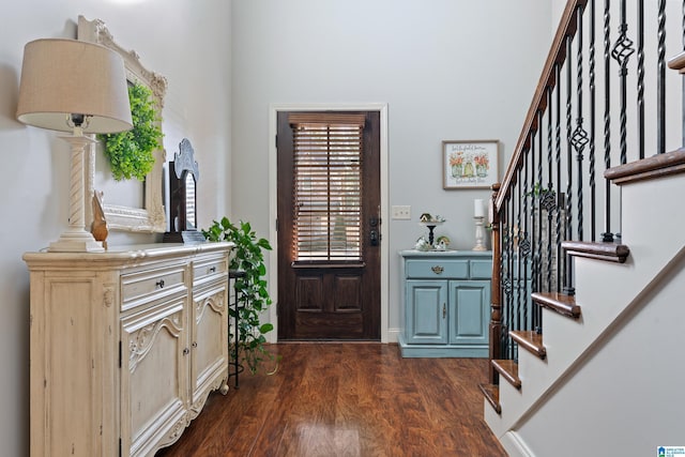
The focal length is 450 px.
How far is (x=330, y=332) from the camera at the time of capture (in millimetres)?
3998

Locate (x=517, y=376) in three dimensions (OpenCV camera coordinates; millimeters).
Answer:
(692, 584, 1775)

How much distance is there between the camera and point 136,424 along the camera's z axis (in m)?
1.58

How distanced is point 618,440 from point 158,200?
226 centimetres

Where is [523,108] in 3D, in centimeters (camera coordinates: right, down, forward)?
(161, -107, 399)

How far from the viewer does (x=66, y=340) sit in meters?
1.41

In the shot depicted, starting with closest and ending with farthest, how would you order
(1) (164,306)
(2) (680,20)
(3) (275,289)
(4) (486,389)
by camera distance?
(1) (164,306)
(4) (486,389)
(2) (680,20)
(3) (275,289)

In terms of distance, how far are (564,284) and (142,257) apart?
1.50 meters

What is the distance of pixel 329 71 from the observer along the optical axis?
13.1 feet

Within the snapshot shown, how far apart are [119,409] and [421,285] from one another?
249 centimetres

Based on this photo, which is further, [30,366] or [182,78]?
[182,78]

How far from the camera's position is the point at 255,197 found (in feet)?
13.2

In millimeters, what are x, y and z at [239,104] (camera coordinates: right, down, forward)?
(-927, -1114, 4027)

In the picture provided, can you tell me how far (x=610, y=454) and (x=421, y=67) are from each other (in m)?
3.46

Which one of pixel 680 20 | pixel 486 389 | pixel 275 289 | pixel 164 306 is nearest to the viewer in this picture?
pixel 164 306

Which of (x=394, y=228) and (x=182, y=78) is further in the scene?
(x=394, y=228)

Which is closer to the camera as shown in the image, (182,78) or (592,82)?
(592,82)

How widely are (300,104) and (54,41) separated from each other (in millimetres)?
2732

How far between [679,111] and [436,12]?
2095mm

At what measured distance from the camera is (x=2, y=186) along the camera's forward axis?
139cm

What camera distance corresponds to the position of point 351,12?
4000mm

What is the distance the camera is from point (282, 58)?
401 cm

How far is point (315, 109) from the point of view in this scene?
398 cm
